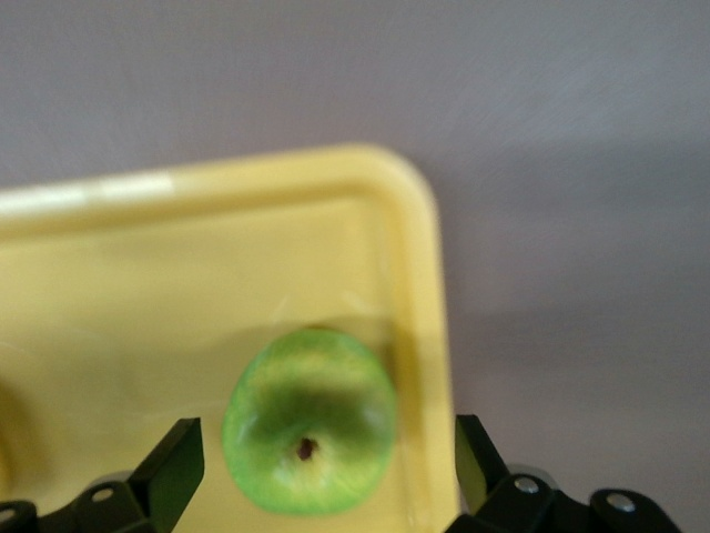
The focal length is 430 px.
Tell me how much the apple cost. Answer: Can't tell from the photo.
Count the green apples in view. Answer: There is one green apple.
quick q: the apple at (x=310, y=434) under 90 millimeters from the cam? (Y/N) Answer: N
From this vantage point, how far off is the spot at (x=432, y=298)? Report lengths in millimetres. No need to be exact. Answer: 202 millimeters
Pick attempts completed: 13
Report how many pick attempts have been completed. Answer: 13 pick attempts
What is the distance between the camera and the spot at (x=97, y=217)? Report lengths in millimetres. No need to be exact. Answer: 198 millimeters
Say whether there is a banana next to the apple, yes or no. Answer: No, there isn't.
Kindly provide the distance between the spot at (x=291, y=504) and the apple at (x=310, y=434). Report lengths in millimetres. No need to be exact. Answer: 34 millimeters
